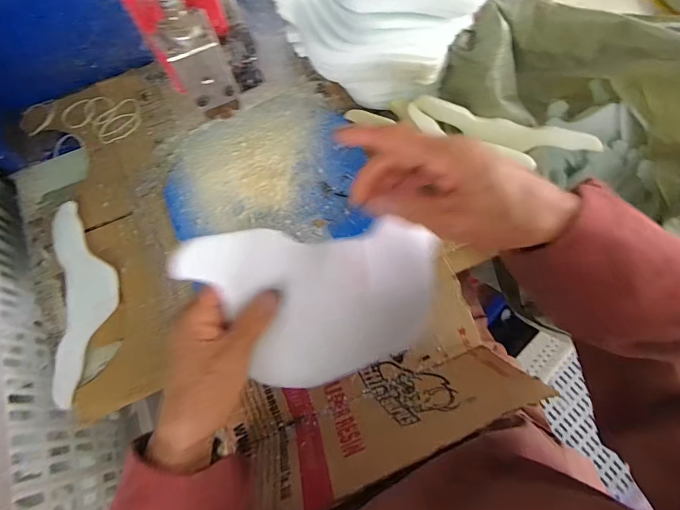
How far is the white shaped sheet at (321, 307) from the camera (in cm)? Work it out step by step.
Edge pixels: (168, 275), (438, 254)
True size ≈ 23.2 cm
Apparent size = √((438 - 168)² + (275 - 254)²) = 271 px
Focal length ≈ 380 px
Distance = focal length × true size / apparent size = 380 × 23.2 / 271 = 32.5 cm
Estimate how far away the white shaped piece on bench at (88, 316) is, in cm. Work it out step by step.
Edge pixels: (69, 201), (69, 410)
True size ≈ 27.6 cm
Apparent size = 410 - 201 = 209 px
Distance = focal length × true size / apparent size = 380 × 27.6 / 209 = 50.2 cm
